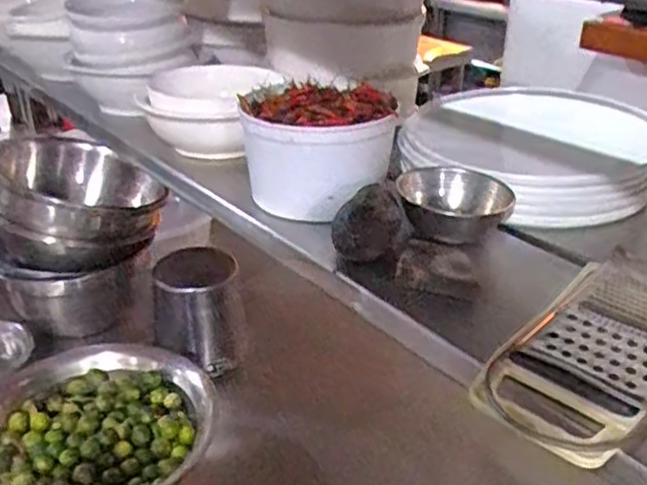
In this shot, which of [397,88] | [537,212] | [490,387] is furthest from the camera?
[397,88]

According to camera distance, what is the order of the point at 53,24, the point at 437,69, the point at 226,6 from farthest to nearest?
the point at 437,69 > the point at 226,6 > the point at 53,24

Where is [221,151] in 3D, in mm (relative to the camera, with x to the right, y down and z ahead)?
(-129, -115, 873)

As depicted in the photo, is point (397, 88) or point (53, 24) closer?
point (397, 88)

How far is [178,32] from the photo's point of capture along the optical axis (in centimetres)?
100.3

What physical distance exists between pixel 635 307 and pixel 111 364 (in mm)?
640

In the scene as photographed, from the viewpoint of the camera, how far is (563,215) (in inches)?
29.19

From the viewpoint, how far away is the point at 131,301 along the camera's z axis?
1022 mm

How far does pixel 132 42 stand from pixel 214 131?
0.30 metres

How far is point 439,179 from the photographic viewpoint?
0.71 metres

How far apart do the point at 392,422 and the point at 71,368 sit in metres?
0.42

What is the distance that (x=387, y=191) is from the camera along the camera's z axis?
25.98 inches

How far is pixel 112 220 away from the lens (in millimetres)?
959

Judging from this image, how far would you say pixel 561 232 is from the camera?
0.75 meters

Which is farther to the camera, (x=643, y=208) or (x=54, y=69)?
(x=54, y=69)

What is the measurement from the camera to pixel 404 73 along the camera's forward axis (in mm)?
977

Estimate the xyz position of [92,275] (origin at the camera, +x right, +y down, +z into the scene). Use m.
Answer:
(-0.330, 0.048, 0.985)

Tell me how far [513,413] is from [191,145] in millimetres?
551

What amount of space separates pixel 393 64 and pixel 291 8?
18.2 cm

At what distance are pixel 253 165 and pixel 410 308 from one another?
259mm

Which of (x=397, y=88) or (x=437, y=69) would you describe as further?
(x=437, y=69)

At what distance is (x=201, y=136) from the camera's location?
2.778 feet

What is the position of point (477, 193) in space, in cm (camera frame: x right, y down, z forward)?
(15.5, -4.9, 69.0)
